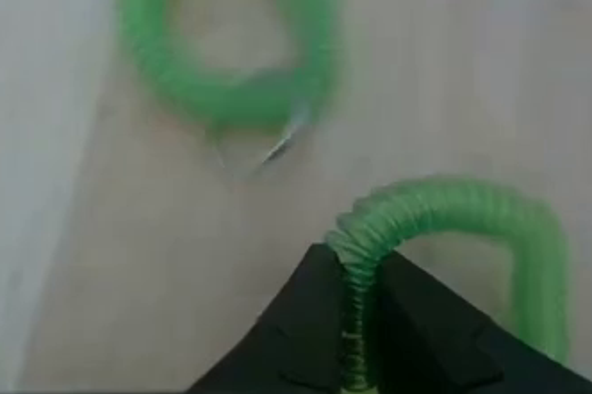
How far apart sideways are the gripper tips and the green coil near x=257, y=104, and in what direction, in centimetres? 1.8 centimetres to the left
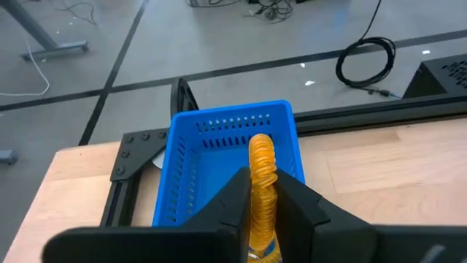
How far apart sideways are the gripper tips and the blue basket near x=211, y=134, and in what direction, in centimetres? 3.4 centimetres to the left
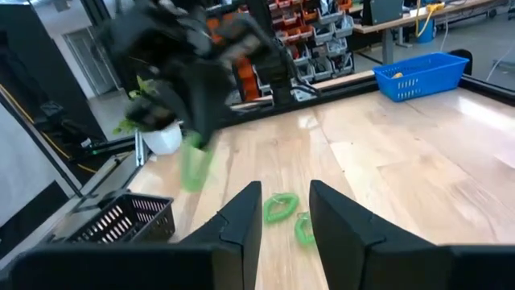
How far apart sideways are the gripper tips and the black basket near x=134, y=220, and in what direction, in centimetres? 20.5 centimetres to the left
